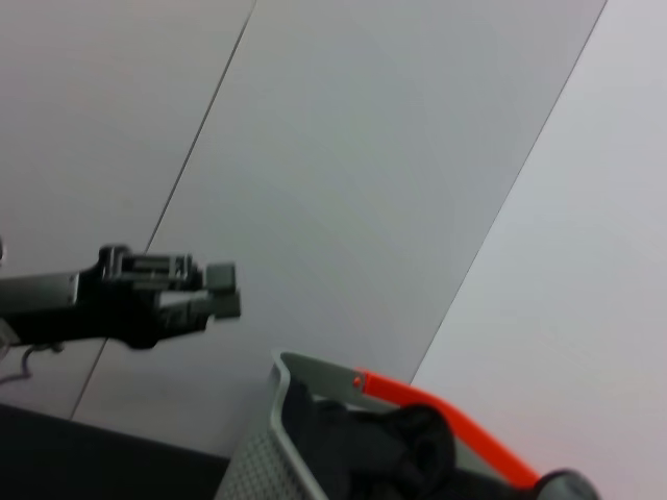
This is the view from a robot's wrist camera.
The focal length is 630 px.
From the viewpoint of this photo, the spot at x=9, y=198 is 67.5 centimeters away.
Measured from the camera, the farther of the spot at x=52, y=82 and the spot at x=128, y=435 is the spot at x=128, y=435.
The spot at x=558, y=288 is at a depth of 74.5 centimeters.
